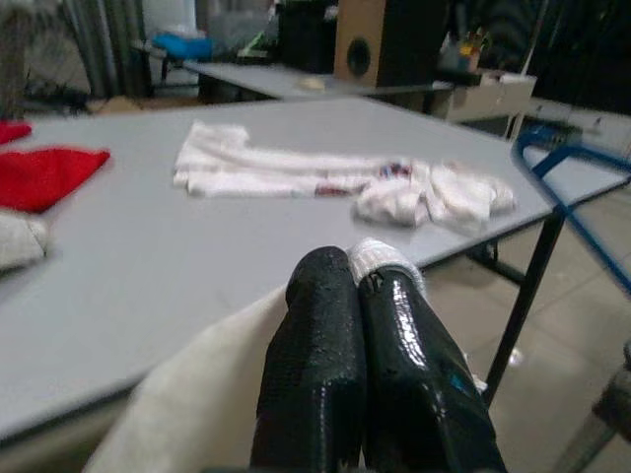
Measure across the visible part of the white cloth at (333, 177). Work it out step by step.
True size ~ 45.5 cm
Edge pixels: (178, 154), (515, 204)
Size in pixels = sqrt((515 - 178)**2 + (204 - 154)**2) = 341 px
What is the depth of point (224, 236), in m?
0.404
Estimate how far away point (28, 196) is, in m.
0.410
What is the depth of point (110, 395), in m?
0.245
